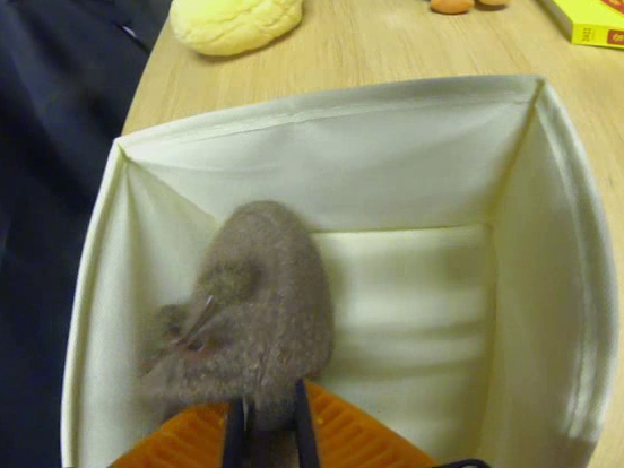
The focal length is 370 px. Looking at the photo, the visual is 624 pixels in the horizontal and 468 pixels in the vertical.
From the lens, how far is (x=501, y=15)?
12.89 inches

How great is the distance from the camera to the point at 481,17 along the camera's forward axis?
1.097ft

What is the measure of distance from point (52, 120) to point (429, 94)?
0.792m

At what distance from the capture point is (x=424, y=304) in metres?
0.246

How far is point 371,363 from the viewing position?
0.245m

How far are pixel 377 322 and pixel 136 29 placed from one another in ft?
2.953

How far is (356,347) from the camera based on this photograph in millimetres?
251

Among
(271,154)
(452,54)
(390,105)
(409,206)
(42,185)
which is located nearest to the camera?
(390,105)

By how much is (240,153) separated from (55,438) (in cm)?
65.5

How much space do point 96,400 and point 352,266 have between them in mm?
193

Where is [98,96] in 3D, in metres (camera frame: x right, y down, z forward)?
(-0.491, -0.380, 0.716)

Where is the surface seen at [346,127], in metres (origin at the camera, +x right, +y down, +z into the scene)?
(0.016, -0.053, 0.156)

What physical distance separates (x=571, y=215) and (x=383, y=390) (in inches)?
7.38

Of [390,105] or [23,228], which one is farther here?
[23,228]

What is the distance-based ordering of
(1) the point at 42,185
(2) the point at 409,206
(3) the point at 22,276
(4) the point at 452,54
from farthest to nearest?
1. (1) the point at 42,185
2. (3) the point at 22,276
3. (4) the point at 452,54
4. (2) the point at 409,206

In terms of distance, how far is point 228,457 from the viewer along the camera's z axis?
8.3 centimetres

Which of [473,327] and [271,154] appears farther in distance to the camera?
[473,327]

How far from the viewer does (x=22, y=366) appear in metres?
0.427

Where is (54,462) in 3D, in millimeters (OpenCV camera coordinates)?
(-434, 472, 410)

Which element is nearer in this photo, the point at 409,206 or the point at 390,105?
the point at 390,105

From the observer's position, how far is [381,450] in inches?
3.44

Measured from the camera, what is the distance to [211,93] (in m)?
0.401

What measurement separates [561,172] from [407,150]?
7.5 cm
